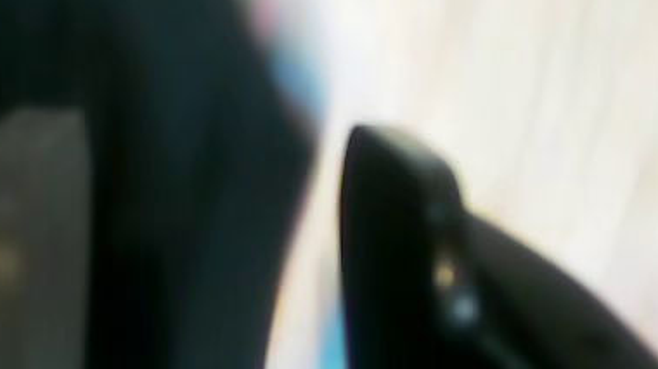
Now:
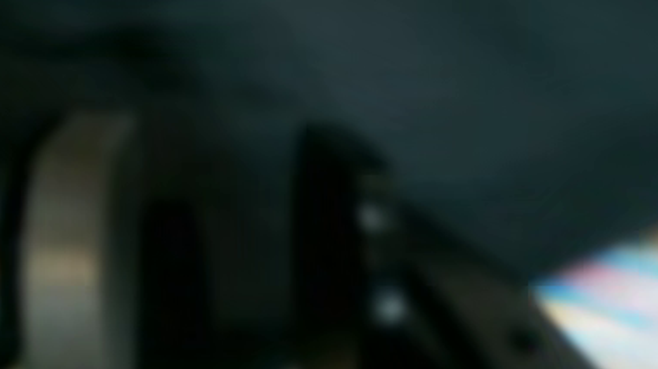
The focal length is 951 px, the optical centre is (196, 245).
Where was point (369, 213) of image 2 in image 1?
on the gripper
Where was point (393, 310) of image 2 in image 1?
on the gripper
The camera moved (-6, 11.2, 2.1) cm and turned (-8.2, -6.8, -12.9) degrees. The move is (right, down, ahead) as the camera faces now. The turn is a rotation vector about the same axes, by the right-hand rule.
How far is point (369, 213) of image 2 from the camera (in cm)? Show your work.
In image 1: it moves with the camera, so can't triangulate
Depth by eye ≈ 9.2 cm
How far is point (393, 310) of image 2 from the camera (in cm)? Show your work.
In image 1: it moves with the camera, so can't triangulate
Depth by eye ≈ 8.7 cm
